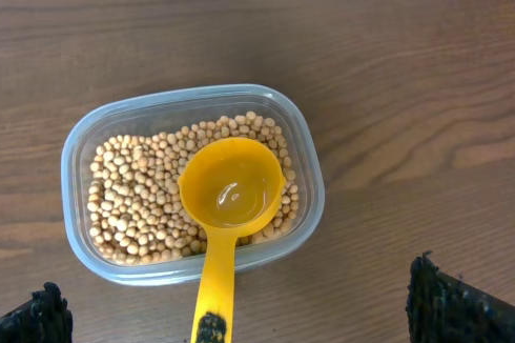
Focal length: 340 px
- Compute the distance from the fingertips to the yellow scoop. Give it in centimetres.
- 14.7 cm
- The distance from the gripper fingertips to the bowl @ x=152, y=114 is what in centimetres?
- 16.9 cm
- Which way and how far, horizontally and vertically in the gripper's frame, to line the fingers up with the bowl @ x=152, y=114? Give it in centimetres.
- 5.1 cm left, 2.0 cm up
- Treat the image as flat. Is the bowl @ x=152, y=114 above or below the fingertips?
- above
